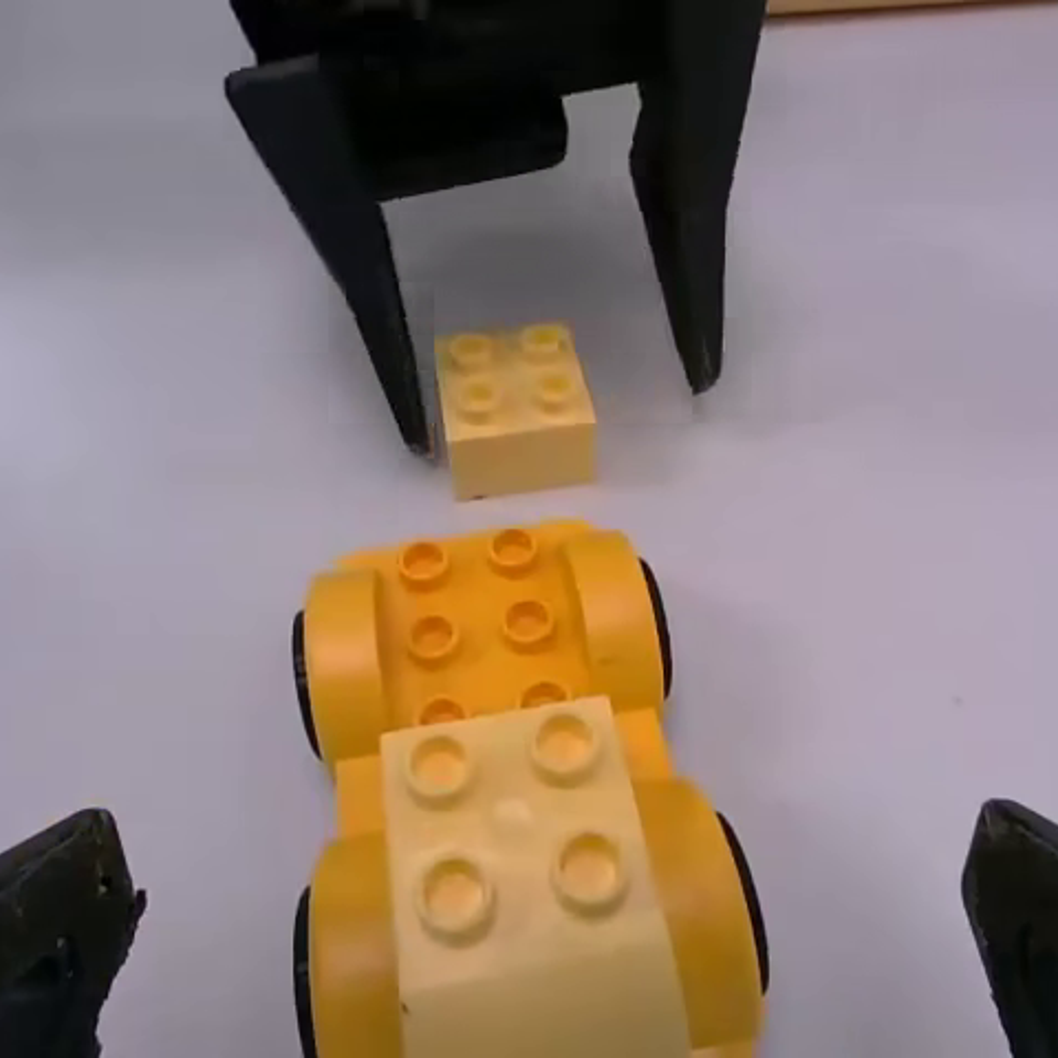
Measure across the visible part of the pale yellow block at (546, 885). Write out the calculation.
Physical size ≈ 3.1 cm
Endpoints: (393, 897), (650, 877)
Apparent size = √((650 − 393)² + (897 − 877)²) = 258 px
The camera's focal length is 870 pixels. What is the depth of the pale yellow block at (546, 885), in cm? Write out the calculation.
Depth = focal length × physical size / apparent size = 870 × 3.1 / 258 = 10.5 cm
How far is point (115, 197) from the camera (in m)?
0.280
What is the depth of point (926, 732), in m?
0.155
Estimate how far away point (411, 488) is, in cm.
19.5
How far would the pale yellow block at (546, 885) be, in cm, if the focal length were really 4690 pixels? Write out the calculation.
Depth = focal length × physical size / apparent size = 4690 × 3.1 / 258 = 56.4 cm
